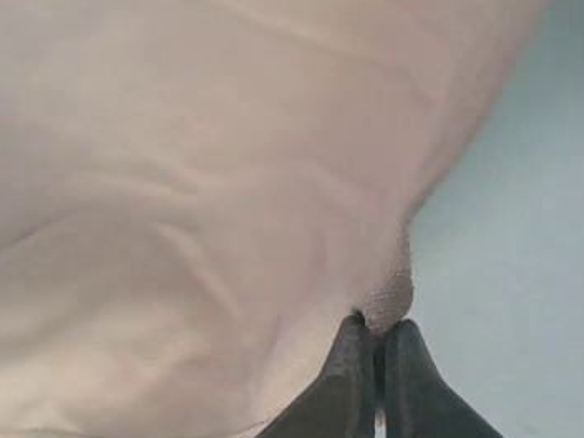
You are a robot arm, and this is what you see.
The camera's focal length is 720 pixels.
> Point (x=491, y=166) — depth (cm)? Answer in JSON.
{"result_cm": 27.7}
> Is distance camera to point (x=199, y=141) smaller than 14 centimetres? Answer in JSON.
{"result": false}
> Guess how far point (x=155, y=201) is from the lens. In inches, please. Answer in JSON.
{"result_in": 14.1}
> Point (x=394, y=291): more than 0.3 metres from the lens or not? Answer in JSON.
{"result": false}
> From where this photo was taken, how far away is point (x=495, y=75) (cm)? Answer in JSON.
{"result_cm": 26.5}
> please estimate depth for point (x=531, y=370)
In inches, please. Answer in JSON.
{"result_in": 10.9}
